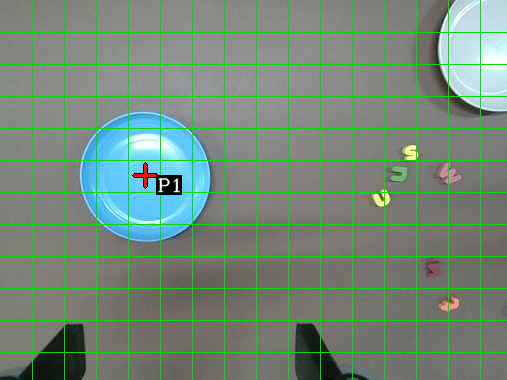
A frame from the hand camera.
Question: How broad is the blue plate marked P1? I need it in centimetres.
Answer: 19.9

